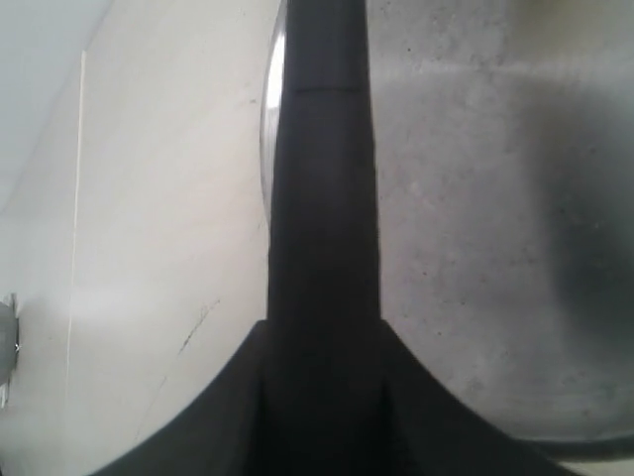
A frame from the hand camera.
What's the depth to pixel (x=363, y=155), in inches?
The depth is 3 inches.
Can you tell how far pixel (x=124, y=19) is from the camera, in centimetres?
It's 50 centimetres away.
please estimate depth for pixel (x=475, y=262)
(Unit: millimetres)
Roughly 138 millimetres.
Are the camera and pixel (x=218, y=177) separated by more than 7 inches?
Yes
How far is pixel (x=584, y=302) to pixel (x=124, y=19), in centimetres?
My estimate is 51 centimetres.
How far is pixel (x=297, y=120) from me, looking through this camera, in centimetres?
I'd say 9 centimetres.
